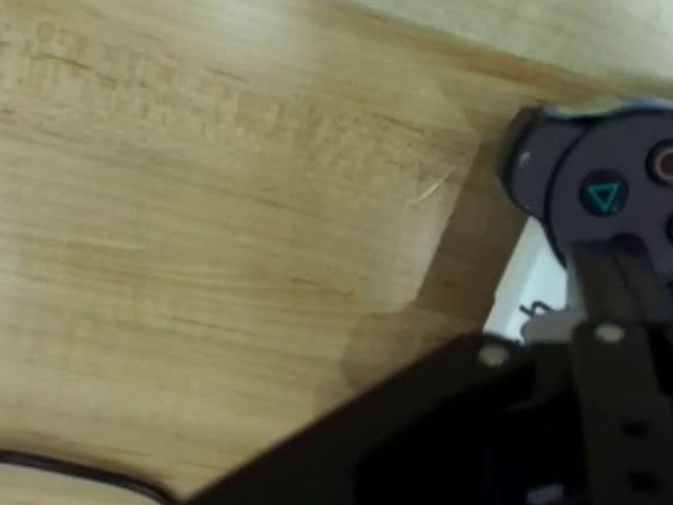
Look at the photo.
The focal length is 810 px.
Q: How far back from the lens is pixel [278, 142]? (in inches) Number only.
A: 9
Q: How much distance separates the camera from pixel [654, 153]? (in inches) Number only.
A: 7
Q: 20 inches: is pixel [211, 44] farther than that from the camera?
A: No
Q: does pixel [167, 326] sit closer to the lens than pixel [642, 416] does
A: No
